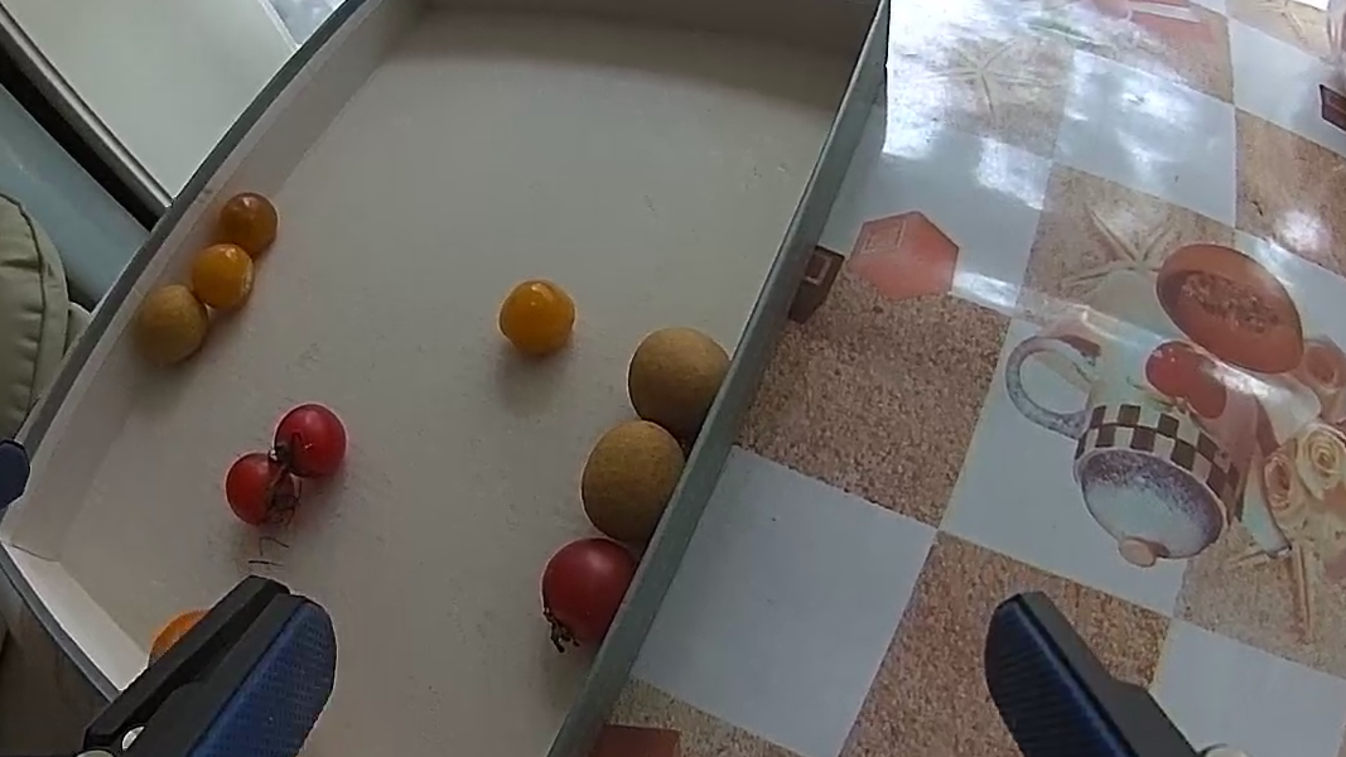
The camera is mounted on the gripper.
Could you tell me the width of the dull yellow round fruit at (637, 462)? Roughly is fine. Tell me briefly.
21 mm wide.
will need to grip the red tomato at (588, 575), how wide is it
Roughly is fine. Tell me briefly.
Just about 18 mm.
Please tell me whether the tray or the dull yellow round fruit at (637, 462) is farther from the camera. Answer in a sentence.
The tray is the farther one.
